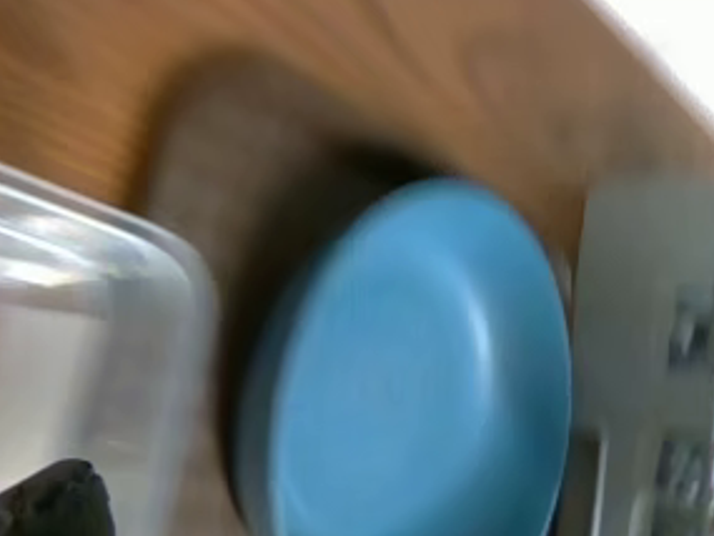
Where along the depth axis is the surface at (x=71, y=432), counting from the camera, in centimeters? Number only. 21.4
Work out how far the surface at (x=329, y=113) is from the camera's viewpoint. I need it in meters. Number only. 0.368
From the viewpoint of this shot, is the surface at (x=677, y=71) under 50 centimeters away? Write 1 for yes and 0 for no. 0
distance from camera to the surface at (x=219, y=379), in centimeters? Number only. 32.8
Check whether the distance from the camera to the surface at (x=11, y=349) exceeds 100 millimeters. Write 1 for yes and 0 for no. 1
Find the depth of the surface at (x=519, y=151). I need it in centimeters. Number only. 48.4
